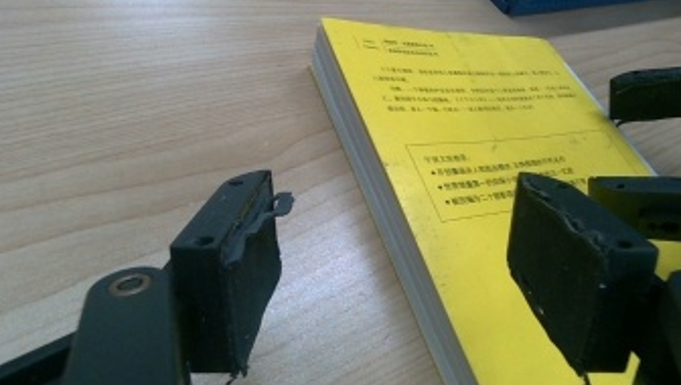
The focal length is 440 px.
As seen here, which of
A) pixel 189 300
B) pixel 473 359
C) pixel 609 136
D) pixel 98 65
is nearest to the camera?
pixel 189 300

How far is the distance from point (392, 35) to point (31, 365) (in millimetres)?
182

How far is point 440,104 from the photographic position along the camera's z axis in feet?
0.61

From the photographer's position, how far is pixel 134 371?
0.06 m

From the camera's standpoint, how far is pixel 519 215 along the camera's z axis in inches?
3.78

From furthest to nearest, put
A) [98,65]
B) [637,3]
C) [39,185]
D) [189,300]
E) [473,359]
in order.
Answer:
1. [637,3]
2. [98,65]
3. [39,185]
4. [473,359]
5. [189,300]

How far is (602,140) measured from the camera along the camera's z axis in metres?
0.21

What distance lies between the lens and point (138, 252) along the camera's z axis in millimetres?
142

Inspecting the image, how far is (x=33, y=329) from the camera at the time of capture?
0.403 ft

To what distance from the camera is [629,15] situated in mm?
335

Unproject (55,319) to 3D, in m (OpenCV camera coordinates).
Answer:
(-0.079, 0.035, 0.125)

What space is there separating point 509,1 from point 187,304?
284 millimetres

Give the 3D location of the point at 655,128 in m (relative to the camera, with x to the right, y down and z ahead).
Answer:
(0.188, -0.038, 0.251)

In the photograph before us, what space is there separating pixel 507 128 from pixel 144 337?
171mm

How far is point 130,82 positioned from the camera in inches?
7.16

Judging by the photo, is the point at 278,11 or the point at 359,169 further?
the point at 278,11

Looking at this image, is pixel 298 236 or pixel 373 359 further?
pixel 298 236

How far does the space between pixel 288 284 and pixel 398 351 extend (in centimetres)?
4.2

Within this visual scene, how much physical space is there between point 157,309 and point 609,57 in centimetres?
32.3

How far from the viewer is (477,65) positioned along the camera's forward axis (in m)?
0.21

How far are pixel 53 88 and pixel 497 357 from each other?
183 millimetres

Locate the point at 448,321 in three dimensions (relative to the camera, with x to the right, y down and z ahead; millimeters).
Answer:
(33, 39, 129)

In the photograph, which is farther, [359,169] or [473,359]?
[359,169]
